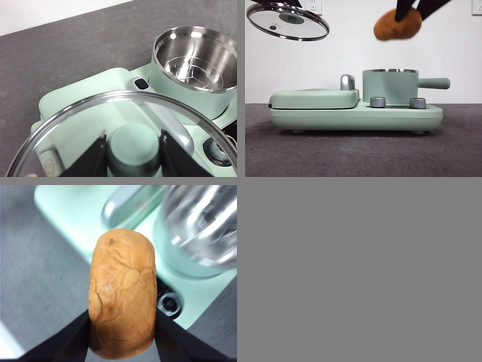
Find how much deeper the spot at 100,81 is than the spot at 188,94 in this image.
Approximately 7 cm.
Based on this photo, what's the distance between the mint-green steamer located at 199,70 and the spot at 7,59?
Approximately 44 cm.
is the mint-green steamer located at 199,70 closer than 19 cm to the camera
Answer yes or no.
No.
checking depth order, the spot at 189,55 or the spot at 7,59 nearer the camera?
The spot at 189,55.
Find the real distance, not the image one, between the spot at 161,139 and the spot at 189,55.
Approximately 34 cm.
Camera-wise, the spot at 14,64 or the spot at 161,139, which is closer?
The spot at 161,139.
